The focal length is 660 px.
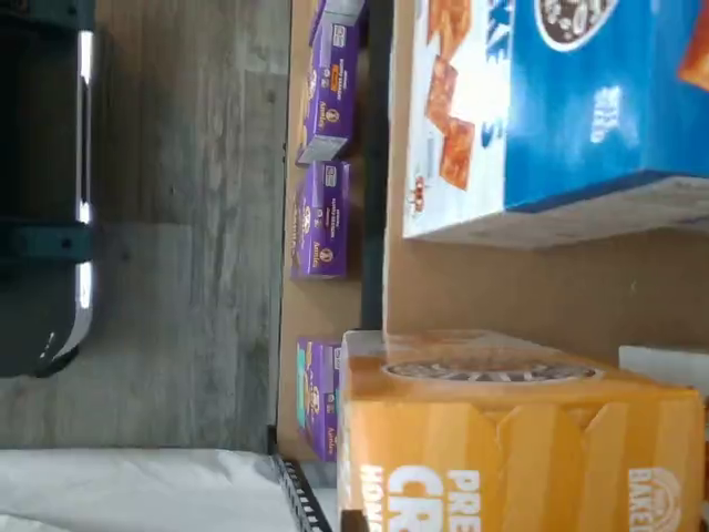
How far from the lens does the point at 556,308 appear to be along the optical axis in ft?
1.23

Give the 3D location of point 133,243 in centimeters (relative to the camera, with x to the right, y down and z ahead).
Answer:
(-35.0, -5.3, 101.9)

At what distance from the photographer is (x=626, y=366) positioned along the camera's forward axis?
0.38 metres

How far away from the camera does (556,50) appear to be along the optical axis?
201 millimetres

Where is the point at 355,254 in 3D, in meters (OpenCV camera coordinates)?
(-0.013, -0.036, 1.002)

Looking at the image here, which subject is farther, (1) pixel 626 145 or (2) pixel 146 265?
(2) pixel 146 265

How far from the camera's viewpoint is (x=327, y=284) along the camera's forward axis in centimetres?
101.2

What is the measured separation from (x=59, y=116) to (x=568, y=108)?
642mm

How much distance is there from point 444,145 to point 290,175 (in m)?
0.73

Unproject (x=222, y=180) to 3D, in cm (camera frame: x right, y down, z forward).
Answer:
(-22.3, -15.4, 105.0)

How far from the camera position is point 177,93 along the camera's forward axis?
1.04 m

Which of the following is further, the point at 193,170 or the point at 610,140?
the point at 193,170

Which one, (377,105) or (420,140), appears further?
(377,105)

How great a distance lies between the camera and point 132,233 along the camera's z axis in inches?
40.14

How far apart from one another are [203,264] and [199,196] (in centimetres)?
10.5

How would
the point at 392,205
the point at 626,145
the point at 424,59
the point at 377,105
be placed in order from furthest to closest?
the point at 377,105, the point at 392,205, the point at 424,59, the point at 626,145

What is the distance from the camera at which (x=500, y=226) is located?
0.906 feet

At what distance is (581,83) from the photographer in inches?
7.31

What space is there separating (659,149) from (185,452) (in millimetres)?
947

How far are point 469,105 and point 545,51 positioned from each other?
0.06 meters

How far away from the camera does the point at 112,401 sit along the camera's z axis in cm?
100.8

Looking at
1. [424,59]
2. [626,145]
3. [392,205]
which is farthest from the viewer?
[392,205]

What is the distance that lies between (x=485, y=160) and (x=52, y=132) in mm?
590
